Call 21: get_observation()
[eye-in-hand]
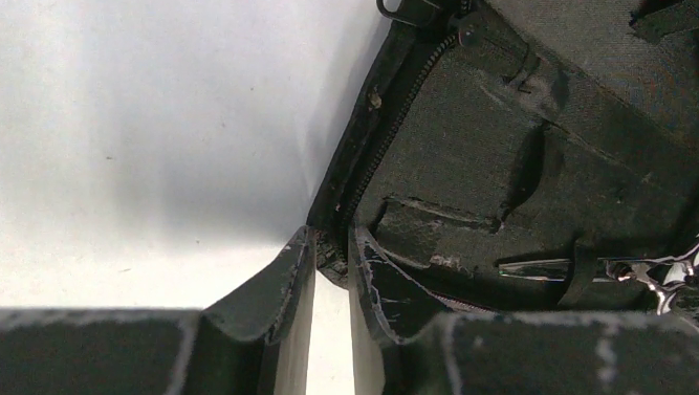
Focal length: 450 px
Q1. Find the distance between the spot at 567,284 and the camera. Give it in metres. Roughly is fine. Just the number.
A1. 0.20

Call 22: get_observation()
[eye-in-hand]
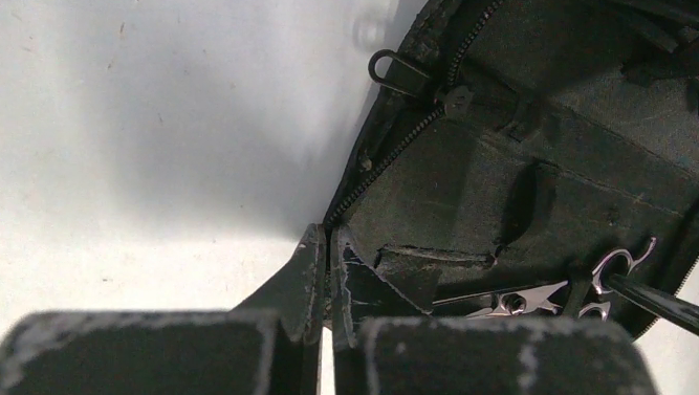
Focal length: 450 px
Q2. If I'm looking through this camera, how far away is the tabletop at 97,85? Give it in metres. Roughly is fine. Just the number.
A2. 0.11

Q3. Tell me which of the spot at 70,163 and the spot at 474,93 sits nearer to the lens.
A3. spot at 70,163

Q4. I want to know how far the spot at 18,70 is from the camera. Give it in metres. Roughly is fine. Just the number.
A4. 0.10

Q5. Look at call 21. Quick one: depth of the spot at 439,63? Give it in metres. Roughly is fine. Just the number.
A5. 0.14

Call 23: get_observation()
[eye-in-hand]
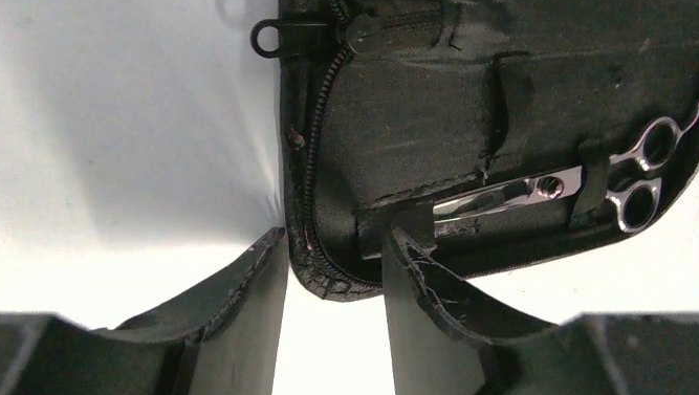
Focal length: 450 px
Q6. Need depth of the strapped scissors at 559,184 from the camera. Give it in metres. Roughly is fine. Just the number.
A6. 0.19

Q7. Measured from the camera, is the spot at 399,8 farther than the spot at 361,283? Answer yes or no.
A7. No

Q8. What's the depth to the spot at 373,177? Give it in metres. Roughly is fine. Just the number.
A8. 0.15

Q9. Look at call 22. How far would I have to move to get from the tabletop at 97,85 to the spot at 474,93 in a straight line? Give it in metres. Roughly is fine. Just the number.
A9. 0.11

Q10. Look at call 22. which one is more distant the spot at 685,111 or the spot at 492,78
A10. spot at 685,111

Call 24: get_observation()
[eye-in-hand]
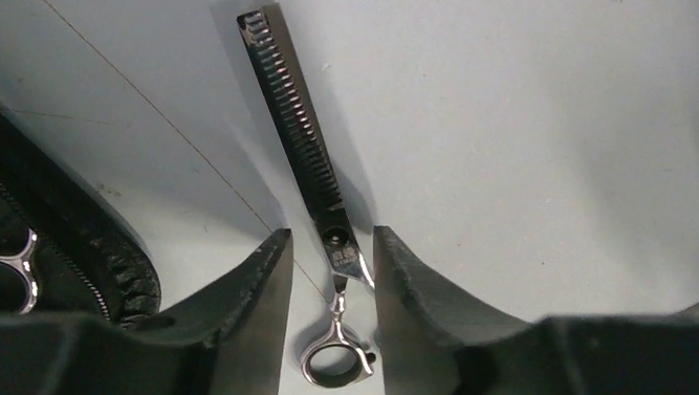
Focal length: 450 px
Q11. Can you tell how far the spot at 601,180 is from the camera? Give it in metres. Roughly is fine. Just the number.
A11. 0.16

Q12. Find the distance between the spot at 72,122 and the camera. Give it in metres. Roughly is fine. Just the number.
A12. 0.12

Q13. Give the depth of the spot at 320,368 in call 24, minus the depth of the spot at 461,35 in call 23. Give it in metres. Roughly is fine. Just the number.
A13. 0.04

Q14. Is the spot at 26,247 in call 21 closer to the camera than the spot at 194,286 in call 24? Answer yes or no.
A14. Yes

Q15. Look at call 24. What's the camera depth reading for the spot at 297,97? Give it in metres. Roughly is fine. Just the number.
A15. 0.13

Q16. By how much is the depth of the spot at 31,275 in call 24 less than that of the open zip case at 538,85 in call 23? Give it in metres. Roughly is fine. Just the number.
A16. 0.04

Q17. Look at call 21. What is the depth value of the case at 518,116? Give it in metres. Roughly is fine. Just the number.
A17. 0.16

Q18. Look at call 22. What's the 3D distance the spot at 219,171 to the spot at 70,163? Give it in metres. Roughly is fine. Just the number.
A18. 0.04

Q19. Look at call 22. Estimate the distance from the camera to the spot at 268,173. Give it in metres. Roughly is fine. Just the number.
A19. 0.14

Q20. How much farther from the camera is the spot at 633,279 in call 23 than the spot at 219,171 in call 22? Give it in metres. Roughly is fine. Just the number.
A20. 0.13

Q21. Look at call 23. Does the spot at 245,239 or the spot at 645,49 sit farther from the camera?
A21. spot at 645,49

